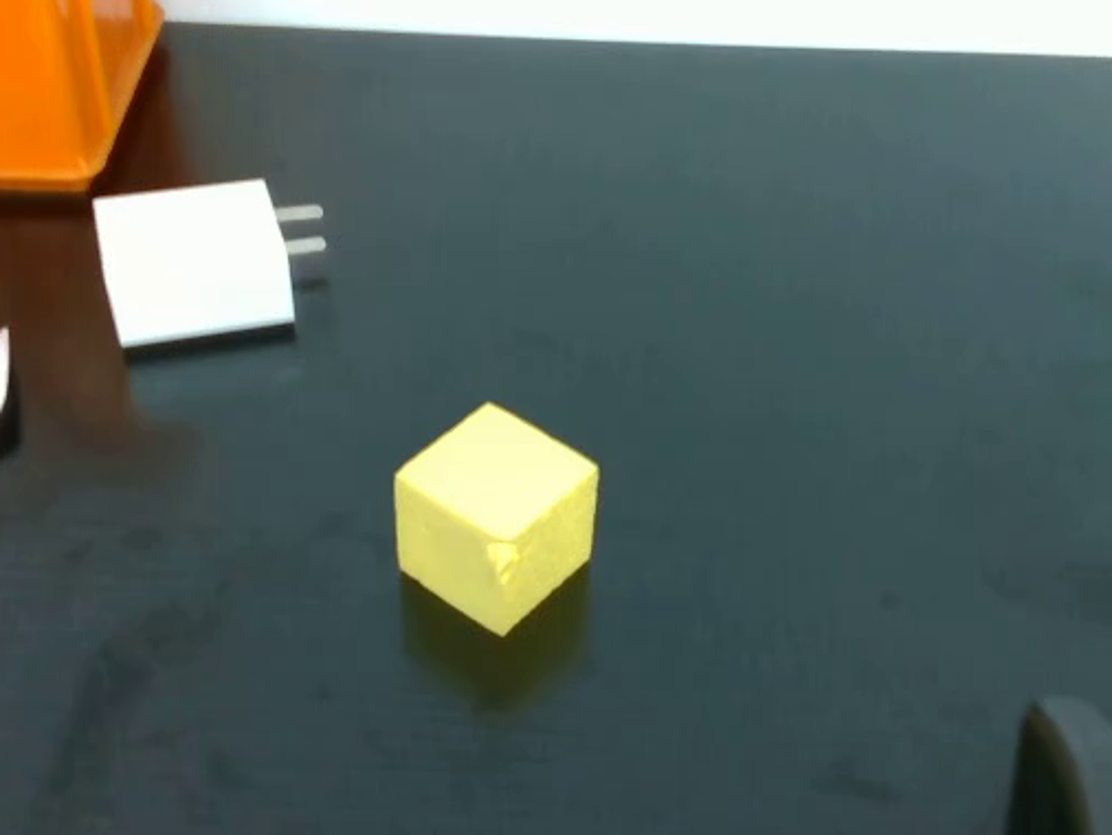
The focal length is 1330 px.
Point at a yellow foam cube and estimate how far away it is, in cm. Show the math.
Pixel: (497, 517)
Opposite edges: (439, 596), (548, 436)
Span in pixels = √((548 - 439)² + (596 - 436)²) = 194 px
Physical span ≈ 5.0 cm
Distance from the camera = focal length · physical span / span in pixels = 1330 · 5.0 / 194 = 34.3 cm
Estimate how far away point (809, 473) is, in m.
0.394
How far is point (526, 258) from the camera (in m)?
0.463
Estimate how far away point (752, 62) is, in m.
0.584
